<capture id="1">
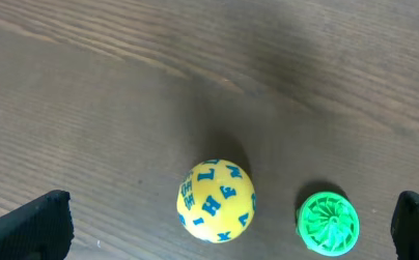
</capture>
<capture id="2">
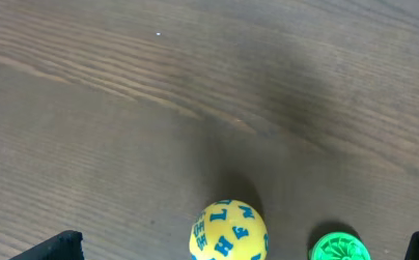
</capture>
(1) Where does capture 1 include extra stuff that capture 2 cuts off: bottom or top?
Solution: bottom
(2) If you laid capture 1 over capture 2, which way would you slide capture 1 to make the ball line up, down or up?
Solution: down
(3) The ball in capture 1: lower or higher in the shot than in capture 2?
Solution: higher
